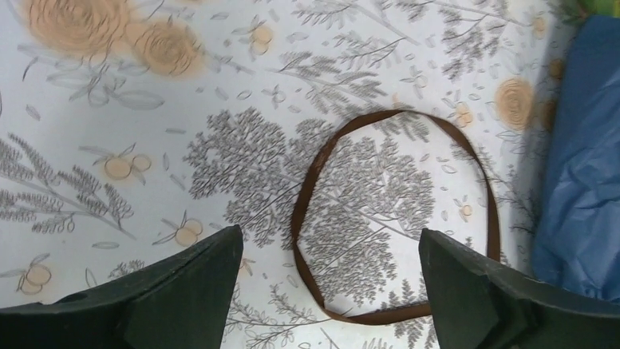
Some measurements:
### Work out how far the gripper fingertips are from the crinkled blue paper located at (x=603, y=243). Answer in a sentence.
I'd put it at 7 inches.

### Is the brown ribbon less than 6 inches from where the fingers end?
Yes

